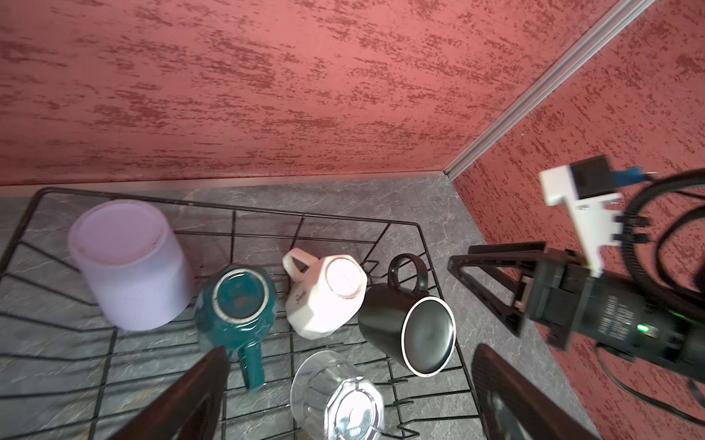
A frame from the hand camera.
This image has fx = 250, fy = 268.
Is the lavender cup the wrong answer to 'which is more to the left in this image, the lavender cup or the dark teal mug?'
no

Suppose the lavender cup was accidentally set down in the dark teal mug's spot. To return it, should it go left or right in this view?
left

